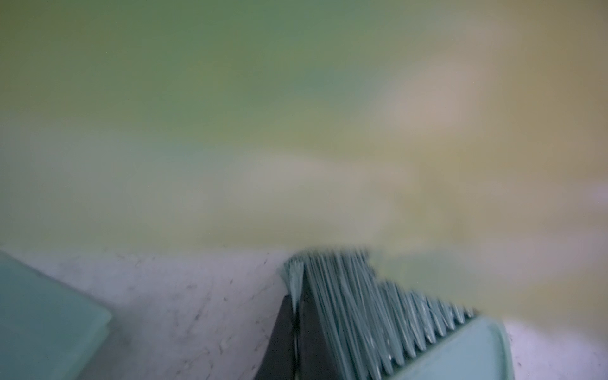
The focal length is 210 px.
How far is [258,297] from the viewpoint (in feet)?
0.315

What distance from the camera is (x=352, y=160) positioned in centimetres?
11.7

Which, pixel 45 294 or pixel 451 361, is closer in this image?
pixel 45 294

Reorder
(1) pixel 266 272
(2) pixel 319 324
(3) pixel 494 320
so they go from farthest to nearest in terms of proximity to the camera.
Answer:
(3) pixel 494 320, (1) pixel 266 272, (2) pixel 319 324

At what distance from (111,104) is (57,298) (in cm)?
7.3

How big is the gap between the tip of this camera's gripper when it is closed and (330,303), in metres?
0.016

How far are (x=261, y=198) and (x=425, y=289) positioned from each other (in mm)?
99

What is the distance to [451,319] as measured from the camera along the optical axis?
11.4 cm

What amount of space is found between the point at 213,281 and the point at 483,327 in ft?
0.476

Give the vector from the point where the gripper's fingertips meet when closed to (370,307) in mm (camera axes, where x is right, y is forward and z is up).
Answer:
(36, 9, -3)

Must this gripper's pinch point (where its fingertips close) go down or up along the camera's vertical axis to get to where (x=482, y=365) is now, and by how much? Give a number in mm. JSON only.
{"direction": "down", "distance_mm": 37}

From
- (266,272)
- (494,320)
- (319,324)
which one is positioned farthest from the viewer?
(494,320)

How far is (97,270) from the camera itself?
8.3cm

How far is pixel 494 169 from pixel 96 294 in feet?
0.733

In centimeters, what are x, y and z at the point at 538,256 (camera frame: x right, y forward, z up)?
(15.9, 14.1, -4.2)

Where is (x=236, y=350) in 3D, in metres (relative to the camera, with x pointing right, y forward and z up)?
(-0.026, 0.090, -0.064)

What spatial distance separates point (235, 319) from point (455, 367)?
4.42 inches

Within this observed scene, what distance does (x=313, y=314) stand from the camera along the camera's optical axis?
8.1 centimetres

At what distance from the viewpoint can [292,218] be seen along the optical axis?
10.5 centimetres

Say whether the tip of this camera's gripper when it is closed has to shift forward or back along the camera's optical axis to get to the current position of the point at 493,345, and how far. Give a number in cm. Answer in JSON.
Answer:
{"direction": "forward", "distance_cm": 2.3}

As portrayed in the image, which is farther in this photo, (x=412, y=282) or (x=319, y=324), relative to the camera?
(x=412, y=282)

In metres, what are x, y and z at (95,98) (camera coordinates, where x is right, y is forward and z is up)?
(-0.086, 0.090, 0.035)

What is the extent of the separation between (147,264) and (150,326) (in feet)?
0.074

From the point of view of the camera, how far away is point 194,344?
8.7 centimetres

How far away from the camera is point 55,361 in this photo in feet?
0.247

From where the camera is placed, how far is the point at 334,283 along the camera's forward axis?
0.336 feet

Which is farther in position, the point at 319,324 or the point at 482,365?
the point at 482,365
